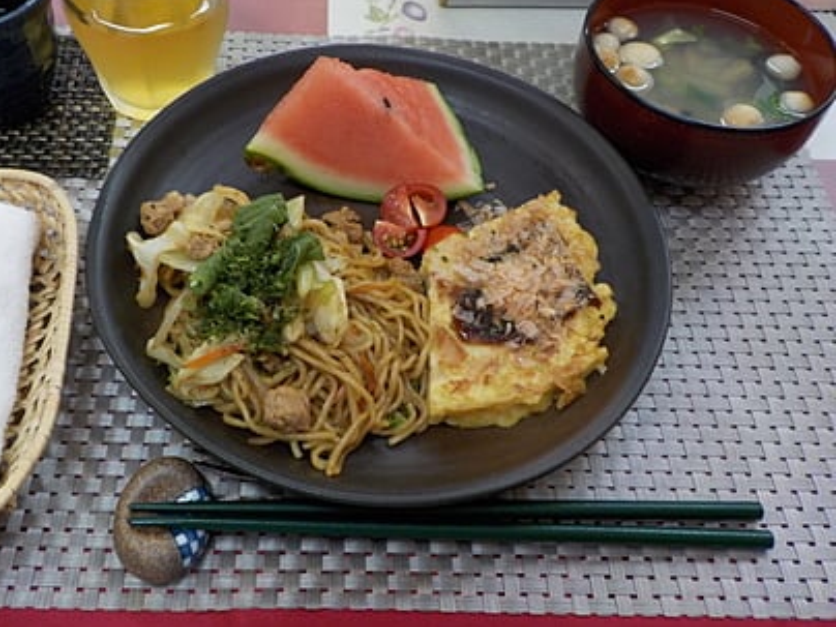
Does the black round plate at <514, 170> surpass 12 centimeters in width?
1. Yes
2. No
1
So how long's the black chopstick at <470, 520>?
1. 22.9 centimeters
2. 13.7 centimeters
1
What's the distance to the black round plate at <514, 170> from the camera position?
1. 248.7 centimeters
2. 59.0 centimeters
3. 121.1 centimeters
2
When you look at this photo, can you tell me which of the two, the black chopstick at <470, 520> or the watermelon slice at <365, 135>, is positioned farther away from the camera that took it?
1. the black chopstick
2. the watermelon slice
2
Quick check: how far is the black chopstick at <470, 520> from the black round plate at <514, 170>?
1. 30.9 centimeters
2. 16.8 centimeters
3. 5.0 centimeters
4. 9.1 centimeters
2
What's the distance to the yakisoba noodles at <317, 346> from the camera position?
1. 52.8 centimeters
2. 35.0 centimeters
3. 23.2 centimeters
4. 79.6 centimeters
1
